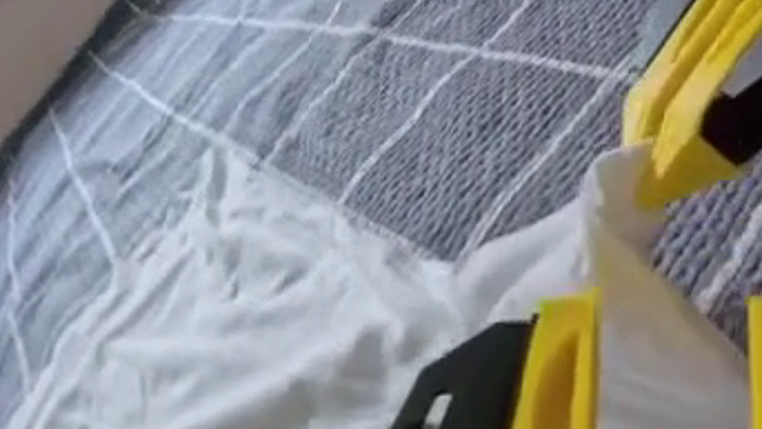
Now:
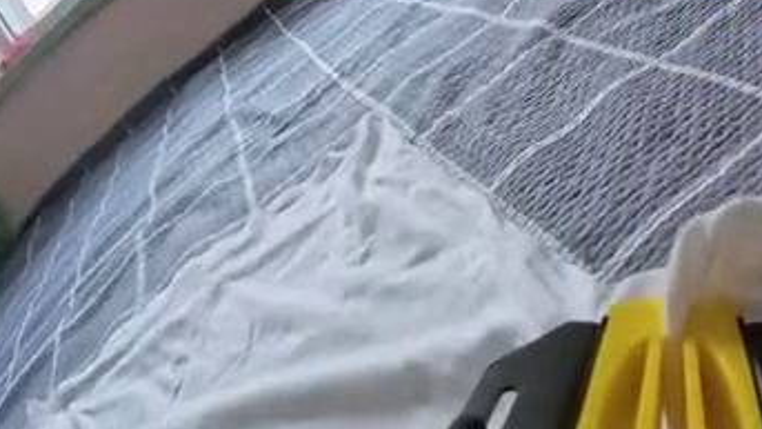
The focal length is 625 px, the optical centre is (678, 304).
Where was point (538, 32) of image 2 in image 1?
[363, 36]
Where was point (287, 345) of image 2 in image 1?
[179, 392]
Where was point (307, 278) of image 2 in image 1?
[183, 323]
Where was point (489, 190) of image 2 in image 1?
[340, 202]
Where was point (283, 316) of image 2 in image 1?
[169, 365]
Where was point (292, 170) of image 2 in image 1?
[145, 216]
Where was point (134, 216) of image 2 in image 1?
[0, 297]
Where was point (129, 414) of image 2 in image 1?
out of view
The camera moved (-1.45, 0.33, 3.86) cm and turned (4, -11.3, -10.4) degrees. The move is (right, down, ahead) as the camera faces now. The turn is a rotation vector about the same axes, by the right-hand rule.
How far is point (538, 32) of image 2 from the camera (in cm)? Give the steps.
Same point in image 1: (363, 36)
Lens distortion: too large to triangulate
Depth ~ 71.4 cm
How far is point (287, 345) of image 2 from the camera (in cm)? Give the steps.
Same point in image 1: (179, 392)
Lens distortion: too large to triangulate
Depth ~ 46.3 cm
